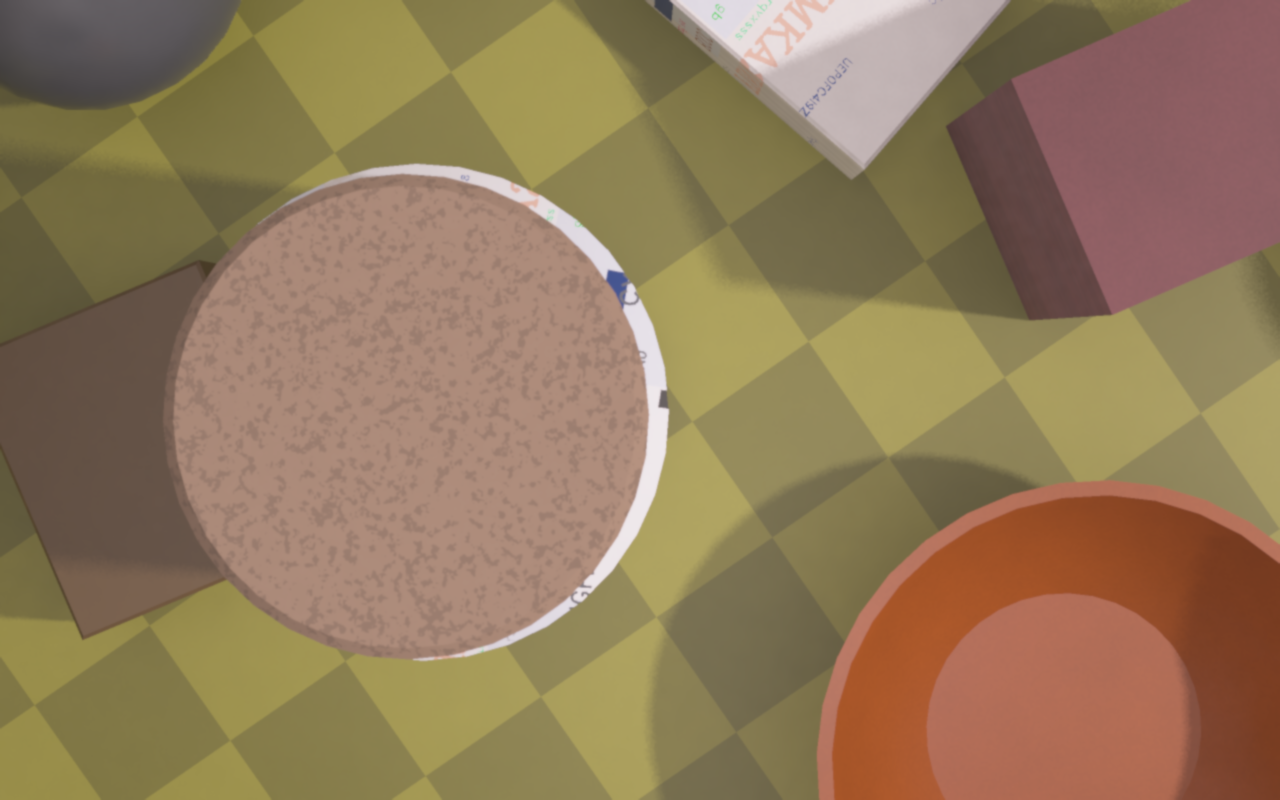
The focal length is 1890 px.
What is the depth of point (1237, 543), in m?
0.379
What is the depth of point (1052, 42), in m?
0.408
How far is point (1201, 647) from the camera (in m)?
0.404
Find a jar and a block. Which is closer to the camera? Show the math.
Jar: at (416, 413), depth ≈ 27.9 cm
Block: at (1133, 159), depth ≈ 33.7 cm
Compare the depths: 27.9 < 33.7
Answer: jar
